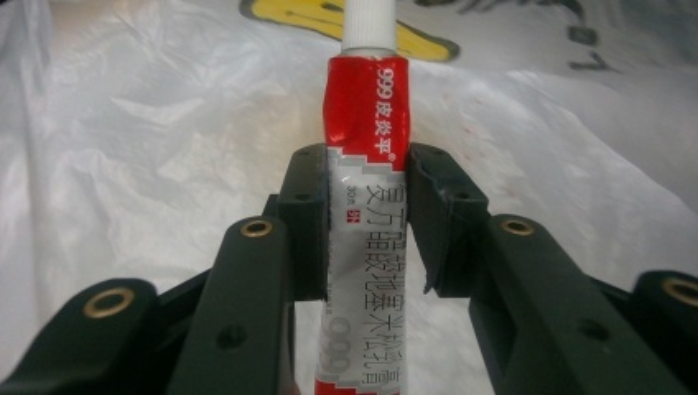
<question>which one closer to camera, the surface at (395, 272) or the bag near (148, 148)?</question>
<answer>The surface at (395, 272) and the bag near (148, 148) differ in depth, and the closer of them is the surface at (395, 272).</answer>
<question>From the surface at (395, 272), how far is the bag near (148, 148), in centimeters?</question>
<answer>The estimated distance from the bag near (148, 148) to the surface at (395, 272) is 18.7 centimeters.</answer>
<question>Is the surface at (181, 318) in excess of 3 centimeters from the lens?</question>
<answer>yep</answer>
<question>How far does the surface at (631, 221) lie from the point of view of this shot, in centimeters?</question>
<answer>From where the picture was taken, the surface at (631, 221) is about 21.5 centimeters away.</answer>
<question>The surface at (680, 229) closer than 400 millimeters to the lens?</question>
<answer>yep</answer>
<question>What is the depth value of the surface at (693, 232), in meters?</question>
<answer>From the lens, the surface at (693, 232) is about 0.214 meters away.</answer>
